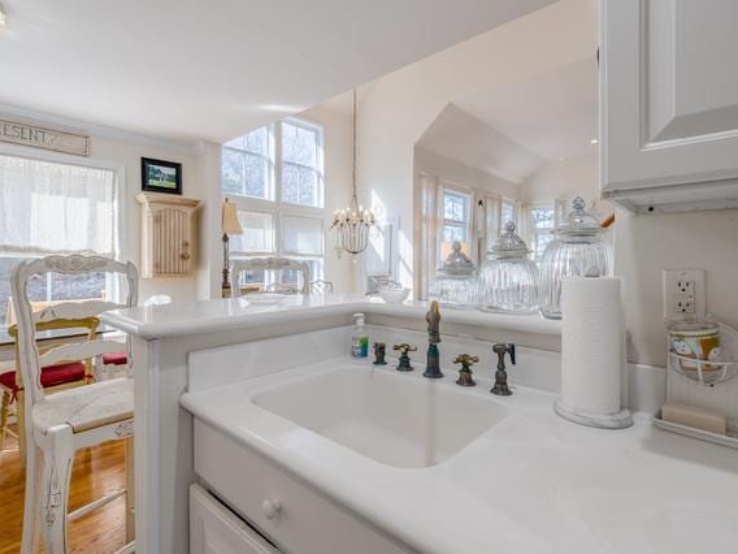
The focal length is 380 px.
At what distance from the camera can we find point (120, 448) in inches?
99.0

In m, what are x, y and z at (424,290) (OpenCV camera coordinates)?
(0.77, 0.19, 5.31)

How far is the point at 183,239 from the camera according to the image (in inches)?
149

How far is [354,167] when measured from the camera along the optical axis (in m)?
5.94

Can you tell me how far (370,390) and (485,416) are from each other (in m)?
0.39

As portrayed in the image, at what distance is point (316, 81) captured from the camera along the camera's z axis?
9.05ft

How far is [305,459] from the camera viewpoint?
623mm

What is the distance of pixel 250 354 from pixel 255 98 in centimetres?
255

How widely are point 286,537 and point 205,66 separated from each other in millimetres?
2752

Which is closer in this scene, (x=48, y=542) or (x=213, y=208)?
(x=48, y=542)

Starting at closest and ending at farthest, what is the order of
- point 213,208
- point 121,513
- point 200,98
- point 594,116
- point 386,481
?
1. point 386,481
2. point 121,513
3. point 200,98
4. point 213,208
5. point 594,116

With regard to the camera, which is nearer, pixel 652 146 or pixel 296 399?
pixel 652 146

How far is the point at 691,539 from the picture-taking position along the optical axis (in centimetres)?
44

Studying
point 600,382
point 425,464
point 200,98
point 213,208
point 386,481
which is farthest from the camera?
point 213,208

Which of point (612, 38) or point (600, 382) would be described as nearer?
point (612, 38)

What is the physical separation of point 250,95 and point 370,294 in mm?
2069

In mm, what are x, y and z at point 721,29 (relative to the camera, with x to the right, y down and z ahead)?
(481, -337, 513)

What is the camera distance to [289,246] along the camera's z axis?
17.3 ft

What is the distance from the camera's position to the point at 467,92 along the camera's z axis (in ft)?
15.0

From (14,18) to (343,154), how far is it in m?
4.19

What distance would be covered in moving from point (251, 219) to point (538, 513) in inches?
191

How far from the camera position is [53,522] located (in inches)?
47.6

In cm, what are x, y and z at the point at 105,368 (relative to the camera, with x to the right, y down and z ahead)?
(-201, 70, 293)
